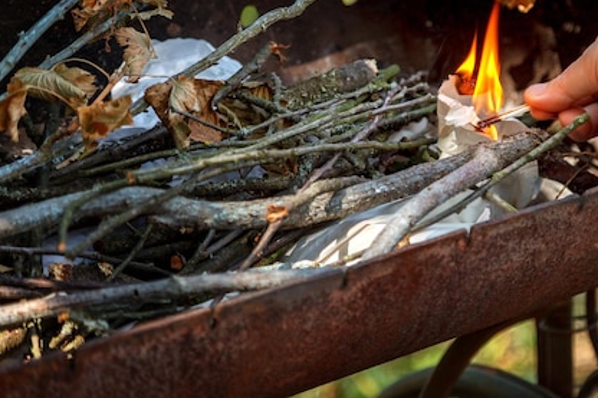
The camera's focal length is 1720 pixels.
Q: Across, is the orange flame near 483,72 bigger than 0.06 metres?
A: No
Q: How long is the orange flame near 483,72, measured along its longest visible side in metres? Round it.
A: 0.08
